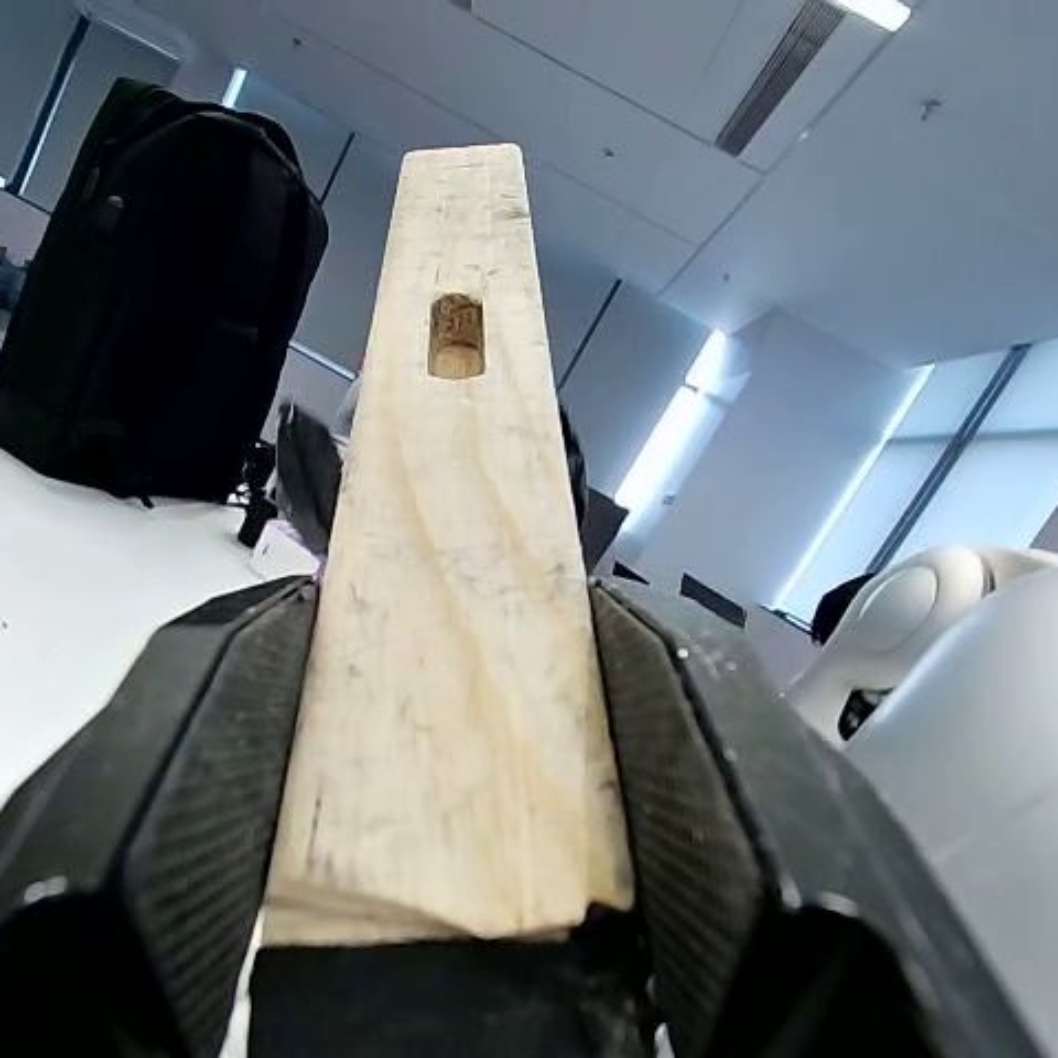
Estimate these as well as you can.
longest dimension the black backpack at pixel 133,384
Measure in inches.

15.8

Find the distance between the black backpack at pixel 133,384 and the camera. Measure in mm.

692

